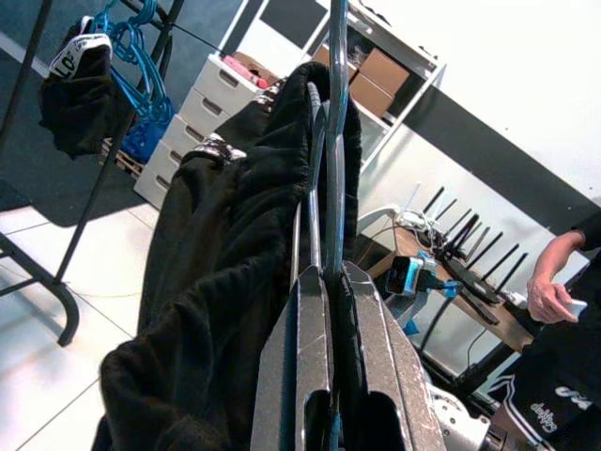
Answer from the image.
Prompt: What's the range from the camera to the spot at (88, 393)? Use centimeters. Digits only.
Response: 94.2

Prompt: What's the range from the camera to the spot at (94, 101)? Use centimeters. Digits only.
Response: 71.1

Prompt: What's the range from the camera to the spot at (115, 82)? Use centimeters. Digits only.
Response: 72.2

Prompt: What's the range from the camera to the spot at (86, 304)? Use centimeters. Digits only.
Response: 113.8

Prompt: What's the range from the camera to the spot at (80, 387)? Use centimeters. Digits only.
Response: 93.9

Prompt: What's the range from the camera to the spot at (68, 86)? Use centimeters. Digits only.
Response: 70.5

